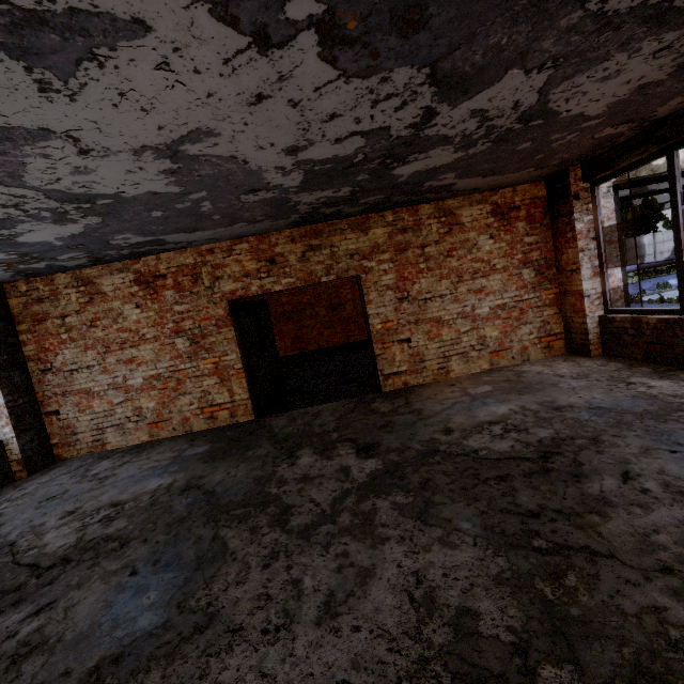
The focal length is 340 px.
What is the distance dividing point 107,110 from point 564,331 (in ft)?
23.7

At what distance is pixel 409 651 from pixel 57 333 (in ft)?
22.9

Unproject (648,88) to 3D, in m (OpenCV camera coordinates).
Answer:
(2.96, -2.46, 3.31)

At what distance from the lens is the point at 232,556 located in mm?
2656

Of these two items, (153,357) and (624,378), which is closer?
(624,378)

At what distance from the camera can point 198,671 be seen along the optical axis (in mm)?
1805

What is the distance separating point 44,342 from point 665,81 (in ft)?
29.6

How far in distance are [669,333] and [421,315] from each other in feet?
11.3

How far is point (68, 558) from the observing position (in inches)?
121

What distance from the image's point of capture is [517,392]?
4941mm

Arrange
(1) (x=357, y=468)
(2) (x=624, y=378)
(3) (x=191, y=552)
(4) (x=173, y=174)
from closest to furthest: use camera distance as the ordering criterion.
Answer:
1. (3) (x=191, y=552)
2. (4) (x=173, y=174)
3. (1) (x=357, y=468)
4. (2) (x=624, y=378)

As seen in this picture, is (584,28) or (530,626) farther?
(584,28)

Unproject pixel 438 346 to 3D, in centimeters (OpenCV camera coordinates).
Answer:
(180, 9, 636)

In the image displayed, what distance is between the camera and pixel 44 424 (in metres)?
6.05

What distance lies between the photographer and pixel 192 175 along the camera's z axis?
324cm

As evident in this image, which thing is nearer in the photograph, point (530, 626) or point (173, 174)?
point (530, 626)

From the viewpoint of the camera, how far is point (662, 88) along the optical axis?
3.37m

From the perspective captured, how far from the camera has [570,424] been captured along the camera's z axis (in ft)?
12.1

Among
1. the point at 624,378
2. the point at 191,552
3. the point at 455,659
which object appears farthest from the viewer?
the point at 624,378

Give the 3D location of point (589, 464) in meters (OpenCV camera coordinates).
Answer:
(2.11, 1.04, 2.92)

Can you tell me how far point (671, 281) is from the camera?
78.3 ft

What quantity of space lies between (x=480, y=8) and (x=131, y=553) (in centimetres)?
463

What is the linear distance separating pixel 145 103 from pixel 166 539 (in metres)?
3.40
